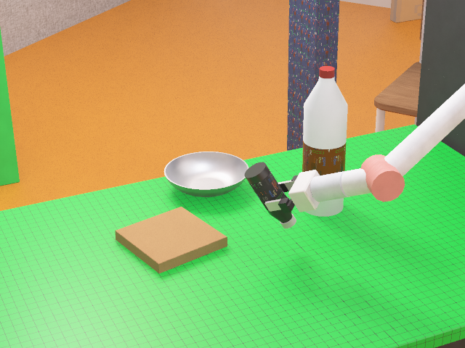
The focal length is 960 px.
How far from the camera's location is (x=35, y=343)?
162.4cm

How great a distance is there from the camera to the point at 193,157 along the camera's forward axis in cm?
217.8

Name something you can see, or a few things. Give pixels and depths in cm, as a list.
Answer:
- box [171,239]: 187.9 cm

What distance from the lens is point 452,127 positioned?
1721 mm

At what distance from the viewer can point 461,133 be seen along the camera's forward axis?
2264 mm

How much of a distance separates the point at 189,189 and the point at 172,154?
173.5 centimetres

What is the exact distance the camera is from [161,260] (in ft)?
5.940

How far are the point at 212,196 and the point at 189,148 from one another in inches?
69.17

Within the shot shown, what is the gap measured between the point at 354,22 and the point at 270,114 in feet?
4.373

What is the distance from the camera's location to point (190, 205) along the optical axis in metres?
2.049

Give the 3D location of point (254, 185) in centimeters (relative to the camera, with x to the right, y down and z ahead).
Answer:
(4.2, 2.1, 180.3)

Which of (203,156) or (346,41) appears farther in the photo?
(346,41)

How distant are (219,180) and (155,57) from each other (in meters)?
2.685

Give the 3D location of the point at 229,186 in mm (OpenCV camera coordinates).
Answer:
(-5, 27, 2035)

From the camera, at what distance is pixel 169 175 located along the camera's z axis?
2116mm

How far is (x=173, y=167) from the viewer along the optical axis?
7.028 feet

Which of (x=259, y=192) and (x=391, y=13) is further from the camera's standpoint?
(x=391, y=13)
